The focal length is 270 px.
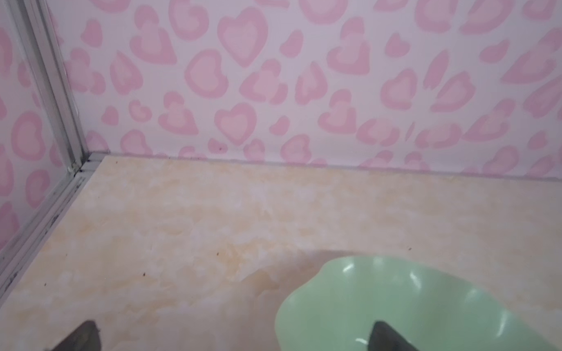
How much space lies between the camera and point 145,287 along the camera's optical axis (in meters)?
0.277

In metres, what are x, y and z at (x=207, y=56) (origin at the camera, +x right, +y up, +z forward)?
(-0.117, 0.174, 0.417)

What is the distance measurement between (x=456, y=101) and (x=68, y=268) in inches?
24.17

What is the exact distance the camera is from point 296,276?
326mm

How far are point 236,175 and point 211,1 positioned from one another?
0.244 meters

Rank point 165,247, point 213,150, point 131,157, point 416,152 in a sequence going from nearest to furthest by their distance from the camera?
1. point 165,247
2. point 131,157
3. point 213,150
4. point 416,152

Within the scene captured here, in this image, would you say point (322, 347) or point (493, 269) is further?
point (493, 269)

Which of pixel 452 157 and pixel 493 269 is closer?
pixel 493 269

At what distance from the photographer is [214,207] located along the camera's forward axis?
38.9 cm

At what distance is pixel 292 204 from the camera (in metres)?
0.421

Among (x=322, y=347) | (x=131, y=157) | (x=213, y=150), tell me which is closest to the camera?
(x=322, y=347)

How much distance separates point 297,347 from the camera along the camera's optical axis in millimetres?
224

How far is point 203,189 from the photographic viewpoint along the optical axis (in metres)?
0.414

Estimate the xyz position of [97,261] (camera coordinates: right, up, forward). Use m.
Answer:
(-0.215, -0.095, 0.288)

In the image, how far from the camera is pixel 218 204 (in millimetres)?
394

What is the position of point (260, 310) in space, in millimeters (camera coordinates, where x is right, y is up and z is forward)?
(-24, -131, 284)

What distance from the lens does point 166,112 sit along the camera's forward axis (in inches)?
17.86

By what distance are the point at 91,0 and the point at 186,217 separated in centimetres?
32.1

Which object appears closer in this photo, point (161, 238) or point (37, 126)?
point (161, 238)

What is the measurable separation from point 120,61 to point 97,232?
25.3cm

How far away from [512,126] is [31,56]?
0.786m

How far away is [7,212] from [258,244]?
356 millimetres

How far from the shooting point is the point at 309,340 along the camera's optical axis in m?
0.239
